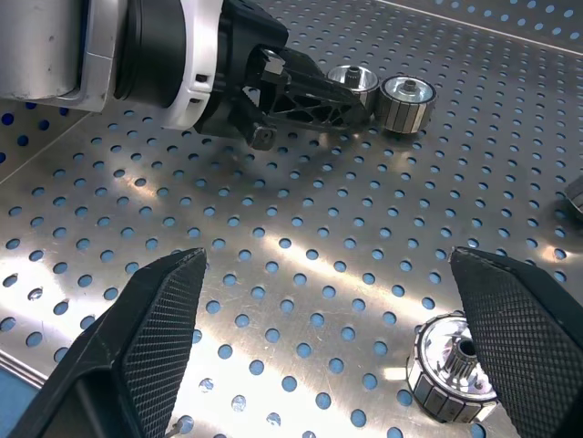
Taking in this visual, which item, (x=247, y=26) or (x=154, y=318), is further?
(x=247, y=26)

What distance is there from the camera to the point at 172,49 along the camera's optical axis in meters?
0.144

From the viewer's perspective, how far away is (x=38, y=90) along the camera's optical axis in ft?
0.402

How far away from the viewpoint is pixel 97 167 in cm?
21.5

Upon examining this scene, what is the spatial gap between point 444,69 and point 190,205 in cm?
24.2

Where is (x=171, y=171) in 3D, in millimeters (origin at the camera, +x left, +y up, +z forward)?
(70, 29, 216)

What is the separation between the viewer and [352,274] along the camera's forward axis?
185 millimetres

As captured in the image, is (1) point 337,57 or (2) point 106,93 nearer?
(2) point 106,93

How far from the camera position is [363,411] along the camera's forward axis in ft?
0.485

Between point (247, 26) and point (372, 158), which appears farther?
point (372, 158)

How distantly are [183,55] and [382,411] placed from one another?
0.168m

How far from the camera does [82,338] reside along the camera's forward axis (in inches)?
2.41

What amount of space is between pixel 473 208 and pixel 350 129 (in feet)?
0.292

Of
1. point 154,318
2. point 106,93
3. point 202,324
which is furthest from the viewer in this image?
point 202,324

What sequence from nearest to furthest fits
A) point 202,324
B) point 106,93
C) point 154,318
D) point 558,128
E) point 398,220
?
point 154,318
point 106,93
point 202,324
point 398,220
point 558,128

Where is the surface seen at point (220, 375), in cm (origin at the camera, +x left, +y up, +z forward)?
(2.8, -6.6, 15.2)

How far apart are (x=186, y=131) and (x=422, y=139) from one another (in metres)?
0.160

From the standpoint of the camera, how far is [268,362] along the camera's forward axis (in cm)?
15.6

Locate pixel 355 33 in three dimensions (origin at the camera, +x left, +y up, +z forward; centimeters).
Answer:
(-6.1, 17.0, 32.8)

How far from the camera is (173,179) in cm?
21.3

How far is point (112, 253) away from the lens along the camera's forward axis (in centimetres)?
18.2

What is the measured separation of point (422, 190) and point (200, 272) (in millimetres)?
165
